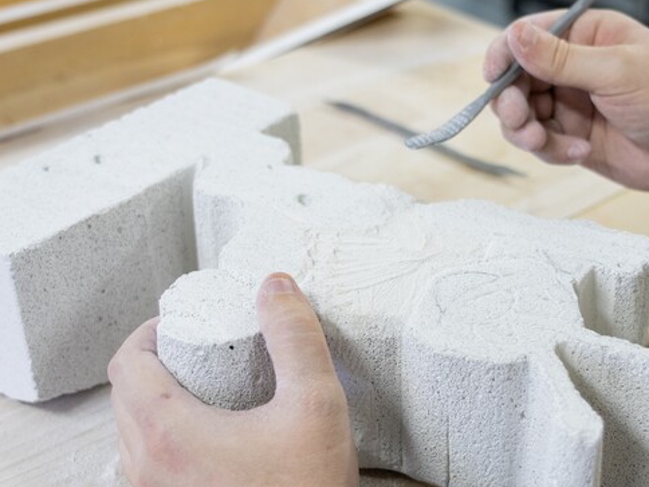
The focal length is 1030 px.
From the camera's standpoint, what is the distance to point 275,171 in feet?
2.81

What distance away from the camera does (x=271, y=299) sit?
67 centimetres

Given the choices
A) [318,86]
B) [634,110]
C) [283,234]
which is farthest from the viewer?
[318,86]

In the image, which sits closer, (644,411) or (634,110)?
(644,411)

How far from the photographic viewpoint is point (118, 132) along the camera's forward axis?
0.92m

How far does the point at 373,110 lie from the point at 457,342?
2.04 ft

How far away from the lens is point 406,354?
0.68 metres

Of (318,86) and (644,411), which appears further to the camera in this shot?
(318,86)

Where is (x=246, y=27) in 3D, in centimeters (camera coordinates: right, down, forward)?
(-11, -30, 143)

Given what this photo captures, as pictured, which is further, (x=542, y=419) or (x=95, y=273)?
(x=95, y=273)

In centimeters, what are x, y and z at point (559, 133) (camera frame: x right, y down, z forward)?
(24, -11, 102)

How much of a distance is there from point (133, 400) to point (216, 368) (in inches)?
2.2

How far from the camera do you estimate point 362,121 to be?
120 cm

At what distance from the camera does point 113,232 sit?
821 millimetres

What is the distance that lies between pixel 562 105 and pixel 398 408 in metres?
0.45

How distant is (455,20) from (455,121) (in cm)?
56

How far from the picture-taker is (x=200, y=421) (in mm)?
642

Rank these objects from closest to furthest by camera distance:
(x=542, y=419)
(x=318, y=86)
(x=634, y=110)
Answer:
(x=542, y=419) → (x=634, y=110) → (x=318, y=86)

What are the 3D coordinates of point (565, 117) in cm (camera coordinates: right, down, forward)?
(24, -13, 102)

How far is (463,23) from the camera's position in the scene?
4.70 feet

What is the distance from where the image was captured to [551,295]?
688 millimetres

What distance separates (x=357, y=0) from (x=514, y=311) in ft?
2.73

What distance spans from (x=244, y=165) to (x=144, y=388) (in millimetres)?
252
